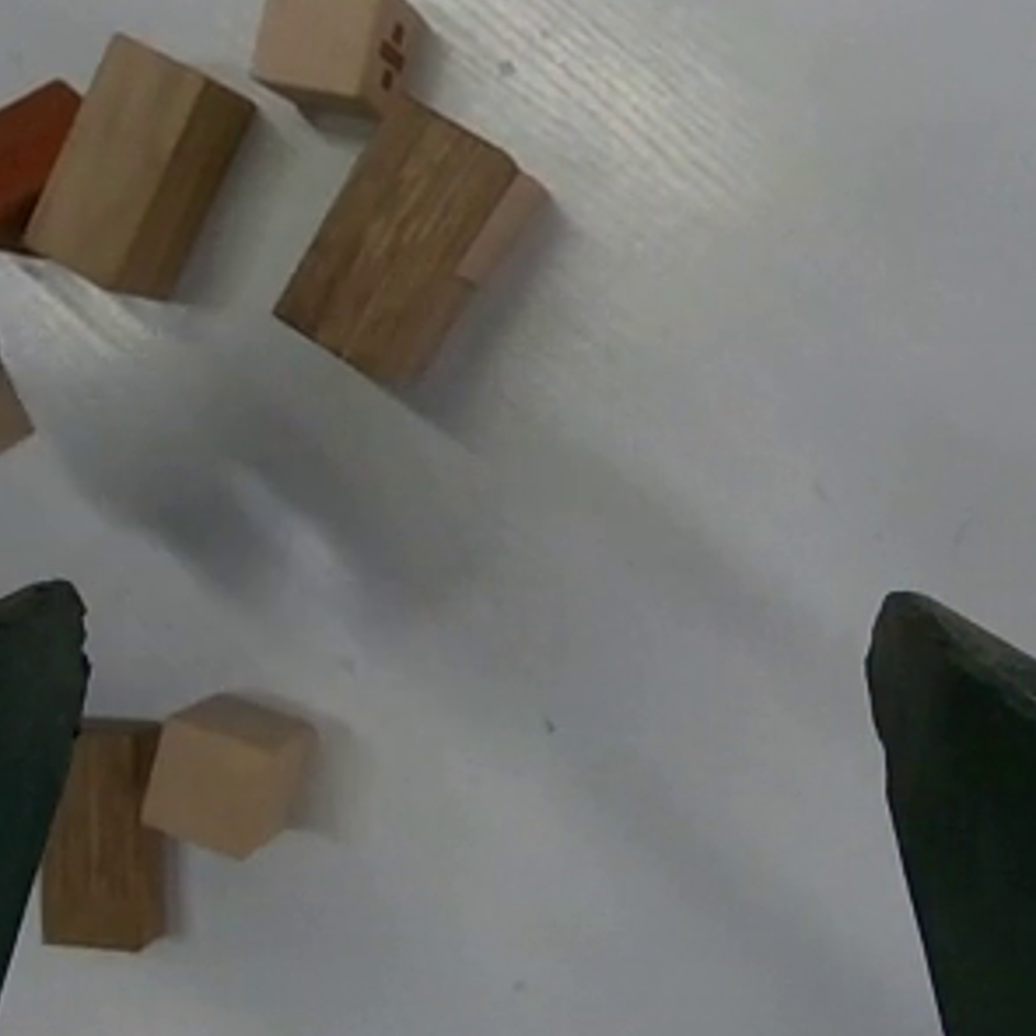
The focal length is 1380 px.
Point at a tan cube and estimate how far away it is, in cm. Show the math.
Location: (225, 789)
Edge pixels: (204, 843), (251, 704)
Size in the image = √((251 - 204)² + (843 - 704)²) = 147 px
Actual size ≈ 3.7 cm
Distance from the camera = focal length · actual size / size in the image = 1380 · 3.7 / 147 = 34.7 cm
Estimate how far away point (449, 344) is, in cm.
35.7
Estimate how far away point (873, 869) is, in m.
0.335
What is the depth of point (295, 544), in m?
0.368
